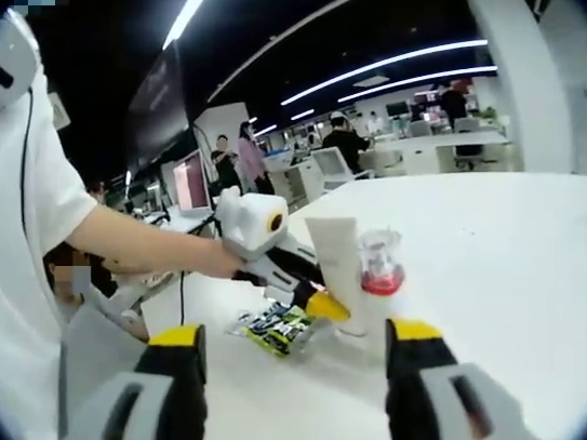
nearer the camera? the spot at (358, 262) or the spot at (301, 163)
the spot at (358, 262)
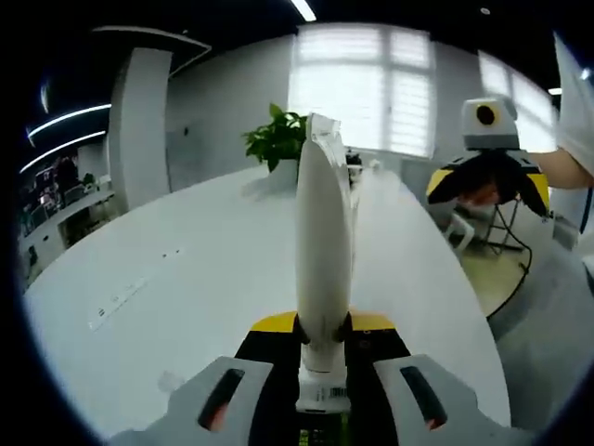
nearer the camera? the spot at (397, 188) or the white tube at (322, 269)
the white tube at (322, 269)
